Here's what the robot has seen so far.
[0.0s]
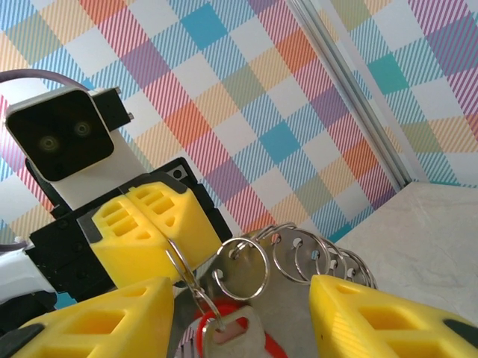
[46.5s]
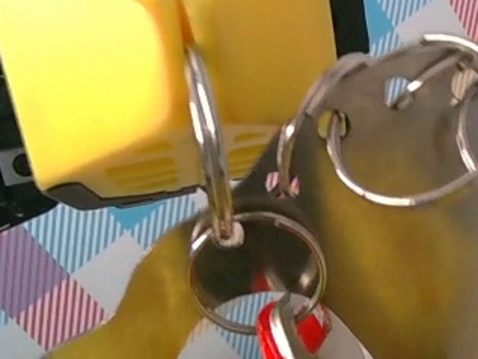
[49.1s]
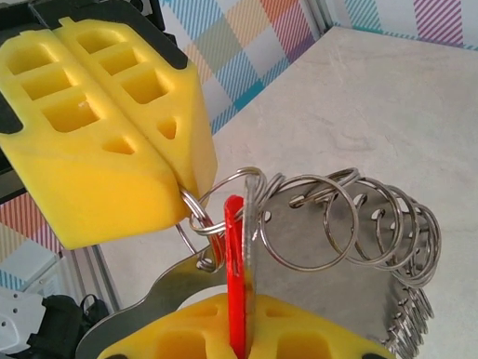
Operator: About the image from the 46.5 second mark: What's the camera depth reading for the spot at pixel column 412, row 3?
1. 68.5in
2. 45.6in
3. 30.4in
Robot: 3.
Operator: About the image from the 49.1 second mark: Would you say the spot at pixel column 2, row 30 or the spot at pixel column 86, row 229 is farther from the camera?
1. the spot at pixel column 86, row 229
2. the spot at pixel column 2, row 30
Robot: 2.
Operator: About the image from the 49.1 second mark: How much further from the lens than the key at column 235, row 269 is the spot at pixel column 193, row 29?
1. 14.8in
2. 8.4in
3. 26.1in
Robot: 3.
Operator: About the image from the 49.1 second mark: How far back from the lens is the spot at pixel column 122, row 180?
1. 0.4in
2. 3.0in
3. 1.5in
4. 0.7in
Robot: 2.
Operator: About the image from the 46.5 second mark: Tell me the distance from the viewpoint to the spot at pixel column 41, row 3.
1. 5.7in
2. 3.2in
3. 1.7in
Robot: 2.
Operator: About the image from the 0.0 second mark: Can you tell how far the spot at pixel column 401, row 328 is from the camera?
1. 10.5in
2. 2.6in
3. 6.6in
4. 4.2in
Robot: 2.
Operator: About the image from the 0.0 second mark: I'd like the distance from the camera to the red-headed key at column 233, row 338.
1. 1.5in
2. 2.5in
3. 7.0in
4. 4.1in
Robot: 4.
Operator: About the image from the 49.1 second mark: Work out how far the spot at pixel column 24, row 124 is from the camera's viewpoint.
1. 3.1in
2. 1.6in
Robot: 1.
